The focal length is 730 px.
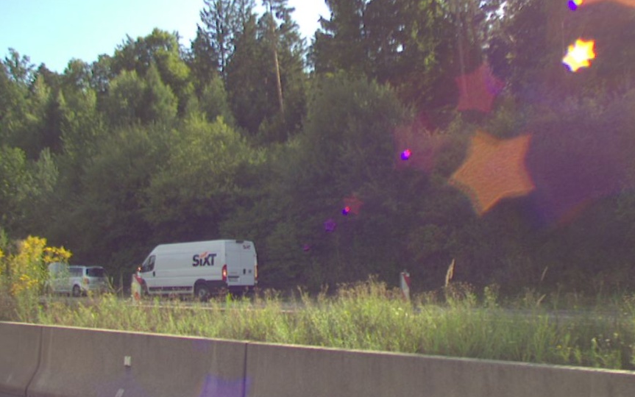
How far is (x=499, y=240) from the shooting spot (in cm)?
2894

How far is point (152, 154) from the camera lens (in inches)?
1602

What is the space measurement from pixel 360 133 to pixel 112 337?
25.1 meters

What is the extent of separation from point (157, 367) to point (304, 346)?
1875 mm

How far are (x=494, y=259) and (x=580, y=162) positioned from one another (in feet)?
15.2

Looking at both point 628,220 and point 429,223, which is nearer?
point 628,220

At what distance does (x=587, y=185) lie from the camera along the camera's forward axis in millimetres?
28589

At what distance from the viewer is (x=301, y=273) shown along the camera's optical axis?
114 ft

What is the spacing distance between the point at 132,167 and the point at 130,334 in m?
36.5

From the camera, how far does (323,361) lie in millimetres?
5950

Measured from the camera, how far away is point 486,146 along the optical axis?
1245 inches

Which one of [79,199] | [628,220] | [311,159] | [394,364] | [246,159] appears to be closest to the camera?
[394,364]

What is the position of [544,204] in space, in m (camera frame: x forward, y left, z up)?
(28.59, -8.59, -0.24)

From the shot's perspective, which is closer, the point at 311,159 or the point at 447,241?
the point at 447,241

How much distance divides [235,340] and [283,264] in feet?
90.4

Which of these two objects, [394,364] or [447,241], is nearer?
[394,364]

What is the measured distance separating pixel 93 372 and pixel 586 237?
2379 cm

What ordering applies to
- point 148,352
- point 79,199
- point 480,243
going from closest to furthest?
point 148,352, point 480,243, point 79,199

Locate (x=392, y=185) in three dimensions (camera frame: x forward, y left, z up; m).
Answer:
(31.85, -3.16, 0.51)

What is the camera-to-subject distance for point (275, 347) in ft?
20.6

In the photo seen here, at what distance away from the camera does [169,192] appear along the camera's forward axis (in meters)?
37.6

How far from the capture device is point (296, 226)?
35.5 meters

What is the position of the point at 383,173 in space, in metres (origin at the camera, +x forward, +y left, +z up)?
(32.01, -2.82, 0.99)
